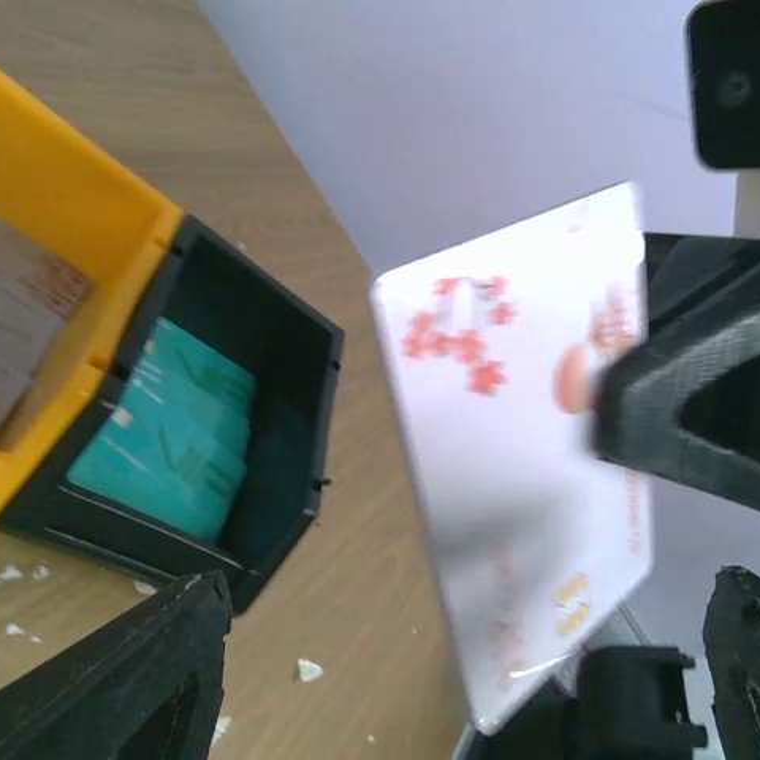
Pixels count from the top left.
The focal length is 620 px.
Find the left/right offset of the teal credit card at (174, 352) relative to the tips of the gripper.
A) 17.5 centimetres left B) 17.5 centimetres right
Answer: A
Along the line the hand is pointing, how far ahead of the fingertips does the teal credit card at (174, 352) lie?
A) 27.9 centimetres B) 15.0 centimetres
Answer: A
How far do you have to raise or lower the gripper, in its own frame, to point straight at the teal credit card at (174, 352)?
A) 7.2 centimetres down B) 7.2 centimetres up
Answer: A
